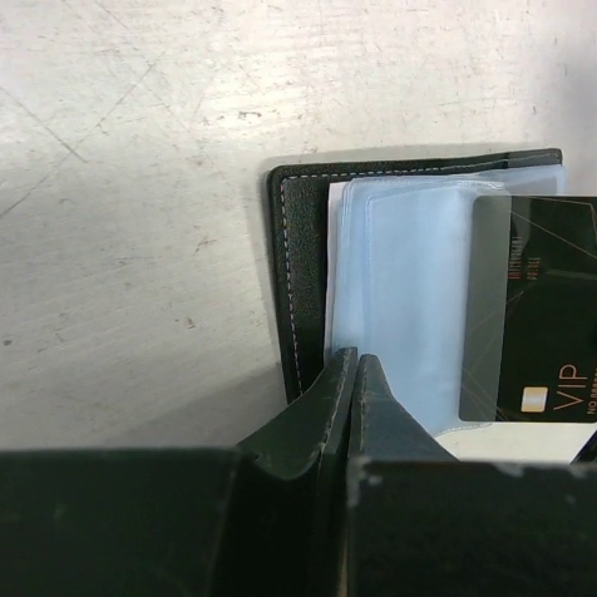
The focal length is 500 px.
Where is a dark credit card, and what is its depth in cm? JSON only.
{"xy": [553, 257], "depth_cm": 16.2}
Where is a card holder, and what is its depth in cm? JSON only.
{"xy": [296, 187], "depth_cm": 13.4}
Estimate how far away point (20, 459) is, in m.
0.034
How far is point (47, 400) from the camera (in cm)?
10.1
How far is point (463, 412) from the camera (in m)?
0.181
